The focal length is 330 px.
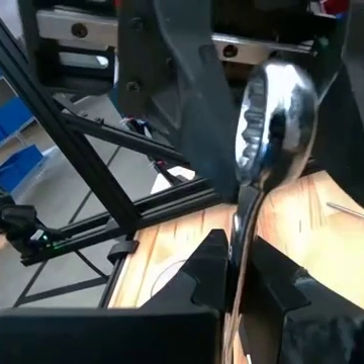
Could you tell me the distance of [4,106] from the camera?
376.7cm

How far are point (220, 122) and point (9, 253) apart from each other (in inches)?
138.20

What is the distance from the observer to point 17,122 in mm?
3874

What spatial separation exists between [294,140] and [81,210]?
318.5 cm

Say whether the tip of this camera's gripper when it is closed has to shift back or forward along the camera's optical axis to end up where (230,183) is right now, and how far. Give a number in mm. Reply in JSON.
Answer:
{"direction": "back", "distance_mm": 23}

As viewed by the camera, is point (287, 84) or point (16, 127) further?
point (16, 127)

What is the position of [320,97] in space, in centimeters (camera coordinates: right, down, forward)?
(5.7, -3.5, 13.0)

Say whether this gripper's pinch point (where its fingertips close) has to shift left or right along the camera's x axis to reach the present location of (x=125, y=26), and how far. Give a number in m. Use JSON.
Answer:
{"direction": "left", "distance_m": 0.036}

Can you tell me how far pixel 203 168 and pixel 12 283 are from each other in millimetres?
2967

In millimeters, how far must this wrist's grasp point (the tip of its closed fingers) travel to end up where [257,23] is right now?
91

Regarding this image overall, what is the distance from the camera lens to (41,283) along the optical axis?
2.42 m

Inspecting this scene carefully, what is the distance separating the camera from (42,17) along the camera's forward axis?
0.12m

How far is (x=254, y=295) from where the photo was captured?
7.6 centimetres

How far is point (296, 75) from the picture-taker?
0.233 ft

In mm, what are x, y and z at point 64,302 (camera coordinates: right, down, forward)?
(-740, 763, 2087)

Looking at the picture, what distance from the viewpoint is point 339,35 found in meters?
0.12

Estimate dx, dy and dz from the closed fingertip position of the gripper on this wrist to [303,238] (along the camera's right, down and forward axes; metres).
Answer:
(0.132, 0.049, 0.280)

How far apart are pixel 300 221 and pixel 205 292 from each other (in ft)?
1.25

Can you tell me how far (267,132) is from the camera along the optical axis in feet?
0.23

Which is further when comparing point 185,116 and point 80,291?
point 80,291

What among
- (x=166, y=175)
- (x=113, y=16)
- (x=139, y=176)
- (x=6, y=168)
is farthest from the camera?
(x=6, y=168)

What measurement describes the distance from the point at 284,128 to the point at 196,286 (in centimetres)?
3.8

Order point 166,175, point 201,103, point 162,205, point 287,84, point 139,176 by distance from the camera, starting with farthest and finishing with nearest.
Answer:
point 139,176 > point 166,175 > point 162,205 > point 201,103 > point 287,84

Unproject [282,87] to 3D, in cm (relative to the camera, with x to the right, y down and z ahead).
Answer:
(2.2, -2.1, 7.0)

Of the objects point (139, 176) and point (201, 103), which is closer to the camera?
point (201, 103)

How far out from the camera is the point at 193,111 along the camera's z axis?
0.10 metres

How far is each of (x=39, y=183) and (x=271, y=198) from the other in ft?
14.73
